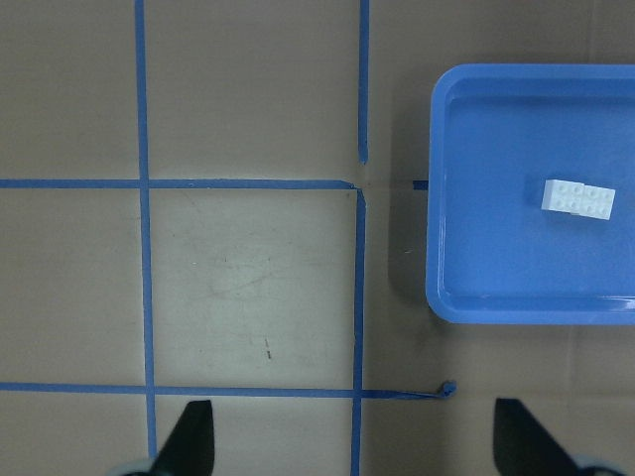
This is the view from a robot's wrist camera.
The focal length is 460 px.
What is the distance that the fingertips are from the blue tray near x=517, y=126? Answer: 42.7 cm
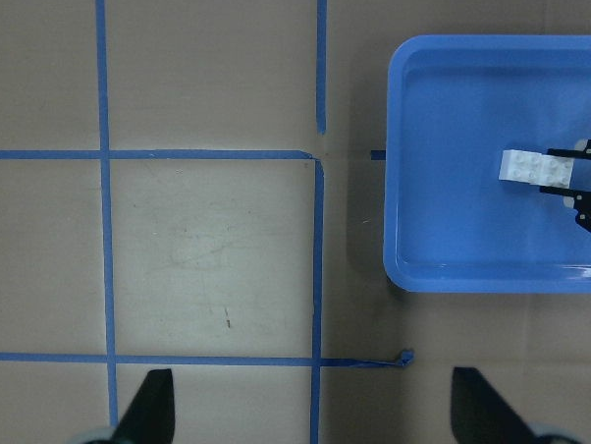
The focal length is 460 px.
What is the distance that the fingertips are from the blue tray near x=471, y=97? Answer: 42.6 cm
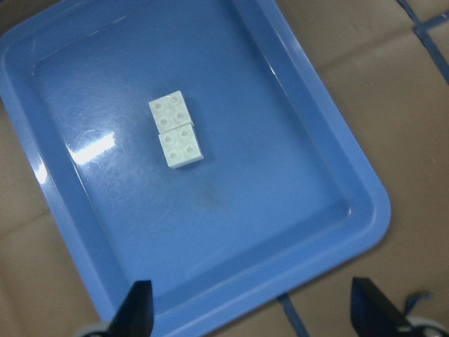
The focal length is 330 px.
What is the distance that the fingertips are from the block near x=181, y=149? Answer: 16.7 cm
